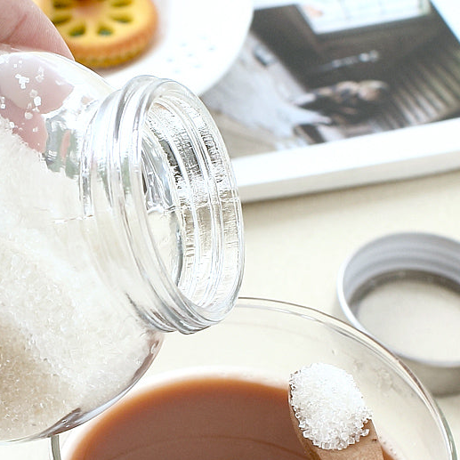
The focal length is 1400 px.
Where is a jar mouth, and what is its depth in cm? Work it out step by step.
Pixel: (173, 202)
Edge pixels: (145, 76), (202, 328)
Size in pixels = sqrt((202 - 145)^2 + (328 - 76)^2) = 258 px
Actual size ≈ 5.9 cm
Depth = focal length * actual size / size in pixels = 1400 * 5.9 / 258 = 32.0 cm
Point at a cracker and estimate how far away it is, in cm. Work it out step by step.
Pixel: (105, 21)
Edge pixels: (51, 18), (157, 25)
Size in pixels = sqrt((157 - 51)^2 + (25 - 18)^2) = 106 px
Actual size ≈ 4.3 cm
Depth = focal length * actual size / size in pixels = 1400 * 4.3 / 106 = 56.8 cm
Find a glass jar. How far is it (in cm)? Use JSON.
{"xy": [38, 236], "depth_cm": 28.6}
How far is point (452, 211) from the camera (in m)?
0.497
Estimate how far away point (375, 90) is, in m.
0.534
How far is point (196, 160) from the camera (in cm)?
32.3
